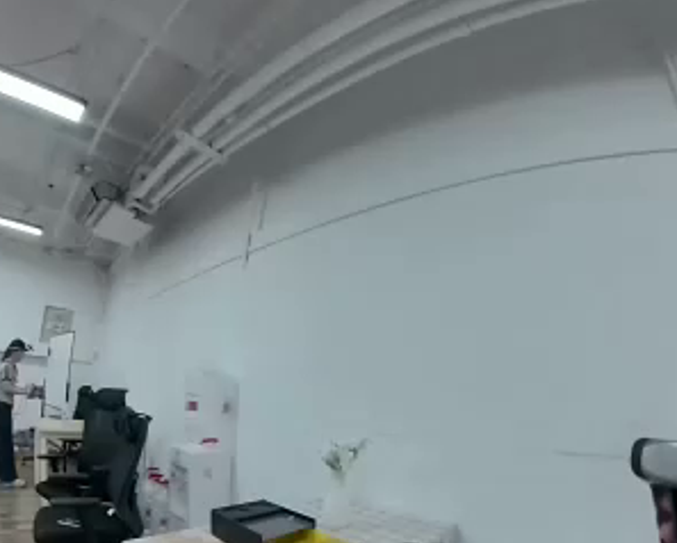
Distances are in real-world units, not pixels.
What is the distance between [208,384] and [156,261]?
8.034 feet

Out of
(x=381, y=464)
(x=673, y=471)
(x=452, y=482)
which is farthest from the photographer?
(x=381, y=464)

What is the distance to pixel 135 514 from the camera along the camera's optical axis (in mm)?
1468

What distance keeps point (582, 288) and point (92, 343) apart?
6.41 meters

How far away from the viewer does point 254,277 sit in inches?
92.13

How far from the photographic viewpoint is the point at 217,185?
132.21 inches

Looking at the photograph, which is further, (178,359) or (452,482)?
(178,359)

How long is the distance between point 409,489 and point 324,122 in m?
2.38

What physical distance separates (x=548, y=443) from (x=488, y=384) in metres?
0.30

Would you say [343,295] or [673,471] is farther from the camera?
[343,295]

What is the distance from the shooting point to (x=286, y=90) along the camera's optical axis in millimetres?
1903

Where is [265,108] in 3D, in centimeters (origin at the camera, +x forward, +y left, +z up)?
(204.0, 42.7, 94.2)

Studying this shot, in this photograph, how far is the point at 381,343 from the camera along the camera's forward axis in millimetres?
1476

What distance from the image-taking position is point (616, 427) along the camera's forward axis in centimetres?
77.0

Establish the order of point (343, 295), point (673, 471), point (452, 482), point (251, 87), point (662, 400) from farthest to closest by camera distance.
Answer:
point (251, 87) > point (343, 295) > point (452, 482) > point (662, 400) > point (673, 471)

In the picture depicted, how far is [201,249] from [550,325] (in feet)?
9.30

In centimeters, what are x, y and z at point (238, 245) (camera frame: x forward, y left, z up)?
(263.2, 73.5, 20.6)

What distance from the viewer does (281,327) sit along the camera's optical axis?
1.97 m

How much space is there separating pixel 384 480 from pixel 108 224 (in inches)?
155.63

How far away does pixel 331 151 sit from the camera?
231.4cm

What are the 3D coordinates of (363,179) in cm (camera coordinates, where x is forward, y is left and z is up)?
(199.5, -13.1, 51.9)

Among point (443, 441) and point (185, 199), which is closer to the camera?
point (443, 441)

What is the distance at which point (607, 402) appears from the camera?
82.1cm
